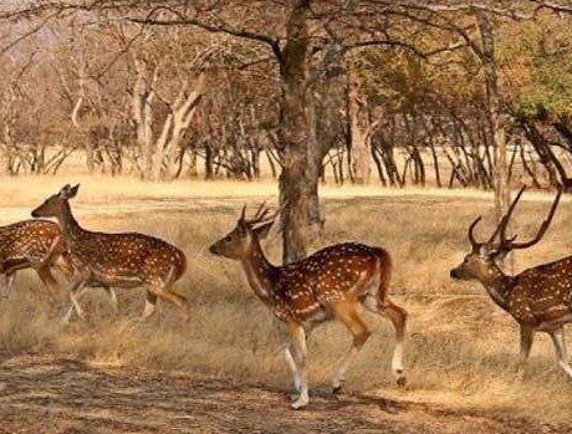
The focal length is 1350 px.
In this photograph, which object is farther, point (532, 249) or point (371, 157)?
point (371, 157)

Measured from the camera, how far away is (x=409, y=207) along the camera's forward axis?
32.1 meters

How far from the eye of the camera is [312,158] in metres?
21.8

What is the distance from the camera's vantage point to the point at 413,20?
553 inches

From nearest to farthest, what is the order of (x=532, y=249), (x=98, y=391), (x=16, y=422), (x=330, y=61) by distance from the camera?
1. (x=16, y=422)
2. (x=98, y=391)
3. (x=330, y=61)
4. (x=532, y=249)

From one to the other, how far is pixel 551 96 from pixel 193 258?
2364 centimetres

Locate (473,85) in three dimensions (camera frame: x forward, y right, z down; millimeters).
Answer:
(41673, 5807, -4090)

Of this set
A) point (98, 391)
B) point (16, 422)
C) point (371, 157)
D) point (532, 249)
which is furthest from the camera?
point (371, 157)

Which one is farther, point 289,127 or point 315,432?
point 289,127

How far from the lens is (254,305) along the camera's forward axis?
682 inches

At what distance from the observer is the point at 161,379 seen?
11.1 meters

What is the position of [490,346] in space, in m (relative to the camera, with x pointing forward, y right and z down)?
(16.25, 2.47, 1.56)

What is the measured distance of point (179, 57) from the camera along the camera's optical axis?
34.0 m

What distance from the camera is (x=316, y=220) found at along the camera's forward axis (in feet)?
74.3

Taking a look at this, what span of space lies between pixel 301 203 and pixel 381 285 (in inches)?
137

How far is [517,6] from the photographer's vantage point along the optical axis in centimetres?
1518

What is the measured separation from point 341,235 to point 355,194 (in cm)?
1756

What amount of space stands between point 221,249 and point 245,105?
4576 cm

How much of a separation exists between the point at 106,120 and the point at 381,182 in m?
13.5

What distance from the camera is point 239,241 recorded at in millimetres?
11548

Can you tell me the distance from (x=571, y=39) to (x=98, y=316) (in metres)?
10.5

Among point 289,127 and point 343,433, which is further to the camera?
point 289,127

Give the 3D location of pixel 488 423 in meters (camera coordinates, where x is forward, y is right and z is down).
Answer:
(10.26, 1.54, 1.57)
